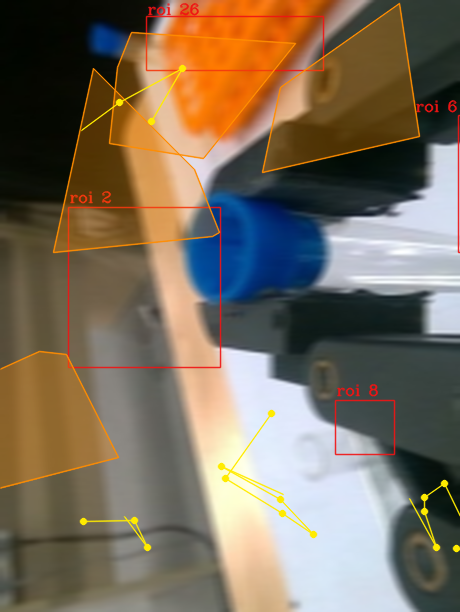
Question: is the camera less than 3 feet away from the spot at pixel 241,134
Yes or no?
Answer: yes

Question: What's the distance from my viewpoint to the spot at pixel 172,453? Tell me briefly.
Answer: It's about 6.0 feet away.

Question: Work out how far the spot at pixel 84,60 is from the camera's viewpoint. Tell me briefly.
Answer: 4.1 feet, roughly.

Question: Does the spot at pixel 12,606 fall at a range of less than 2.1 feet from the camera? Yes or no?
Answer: no

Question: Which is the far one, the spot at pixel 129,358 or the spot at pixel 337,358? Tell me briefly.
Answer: That's the spot at pixel 129,358.

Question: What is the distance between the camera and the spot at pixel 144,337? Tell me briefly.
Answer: Depth: 7.0 feet.

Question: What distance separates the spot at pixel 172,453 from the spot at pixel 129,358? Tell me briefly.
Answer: Estimated: 1.8 feet.

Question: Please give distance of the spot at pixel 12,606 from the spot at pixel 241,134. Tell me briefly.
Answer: Just about 4.2 feet.

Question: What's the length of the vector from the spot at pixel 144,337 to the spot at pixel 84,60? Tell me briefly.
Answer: ~3.7 feet

